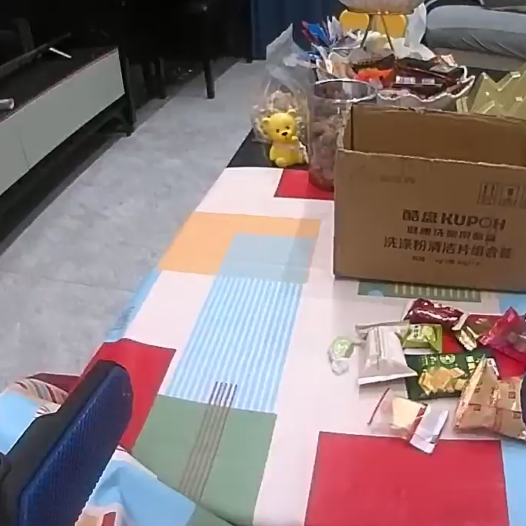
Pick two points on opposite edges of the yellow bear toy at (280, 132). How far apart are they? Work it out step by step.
True size: about 8.7 cm
Edges: (275, 112), (290, 166)
Apparent size = sqrt((290 - 275)^2 + (166 - 112)^2) = 56 px
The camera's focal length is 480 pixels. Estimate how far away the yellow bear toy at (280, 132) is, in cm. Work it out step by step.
Distance = focal length * true size / apparent size = 480 * 8.7 / 56 = 74.6 cm
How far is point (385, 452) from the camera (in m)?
0.346
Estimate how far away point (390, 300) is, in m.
0.496
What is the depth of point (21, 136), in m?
1.205
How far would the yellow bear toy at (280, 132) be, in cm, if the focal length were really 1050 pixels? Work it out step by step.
Distance = focal length * true size / apparent size = 1050 * 8.7 / 56 = 163.1 cm
